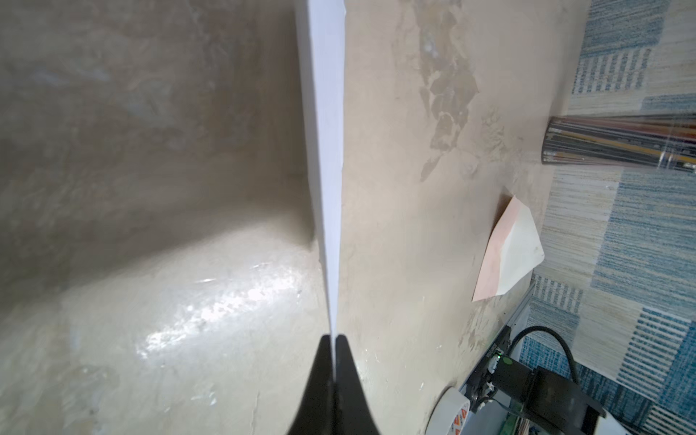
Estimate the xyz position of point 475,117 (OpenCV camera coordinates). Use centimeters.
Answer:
(15.0, -9.1, 25.6)

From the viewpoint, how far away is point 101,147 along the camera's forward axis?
0.085m

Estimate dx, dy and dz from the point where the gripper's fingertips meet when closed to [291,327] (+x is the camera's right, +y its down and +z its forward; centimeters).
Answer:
(-2.6, 1.9, 6.1)

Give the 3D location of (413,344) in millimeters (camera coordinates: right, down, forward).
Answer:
(88, 139, 270)

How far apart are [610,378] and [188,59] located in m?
0.999

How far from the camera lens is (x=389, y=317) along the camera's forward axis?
0.744 ft

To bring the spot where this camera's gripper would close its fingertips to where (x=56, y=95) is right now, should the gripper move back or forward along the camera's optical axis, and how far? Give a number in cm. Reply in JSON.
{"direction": "back", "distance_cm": 1.7}

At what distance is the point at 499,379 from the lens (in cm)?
46.3

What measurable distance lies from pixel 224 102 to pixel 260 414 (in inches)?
6.73

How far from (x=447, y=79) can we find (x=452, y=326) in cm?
29.1

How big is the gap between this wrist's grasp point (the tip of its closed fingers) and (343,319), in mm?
96

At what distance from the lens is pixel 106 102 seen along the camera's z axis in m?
0.084

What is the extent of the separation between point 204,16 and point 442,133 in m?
0.196

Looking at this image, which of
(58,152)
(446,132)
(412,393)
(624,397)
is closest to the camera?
(58,152)

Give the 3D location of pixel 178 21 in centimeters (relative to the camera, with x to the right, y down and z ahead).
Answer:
(-5.8, -6.6, 9.1)

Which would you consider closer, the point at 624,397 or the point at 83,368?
the point at 83,368

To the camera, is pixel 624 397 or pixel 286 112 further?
pixel 624 397

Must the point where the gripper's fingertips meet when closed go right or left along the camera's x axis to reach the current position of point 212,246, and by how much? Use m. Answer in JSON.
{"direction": "left", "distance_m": 0.056}

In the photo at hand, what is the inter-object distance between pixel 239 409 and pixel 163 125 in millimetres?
149

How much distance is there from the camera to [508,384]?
45.1 cm

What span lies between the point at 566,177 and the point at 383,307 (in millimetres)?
652

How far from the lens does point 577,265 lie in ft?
1.977

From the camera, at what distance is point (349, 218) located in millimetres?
169

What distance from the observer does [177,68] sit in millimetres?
94

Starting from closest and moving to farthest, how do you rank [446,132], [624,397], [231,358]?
[231,358], [446,132], [624,397]

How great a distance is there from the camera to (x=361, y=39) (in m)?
0.145
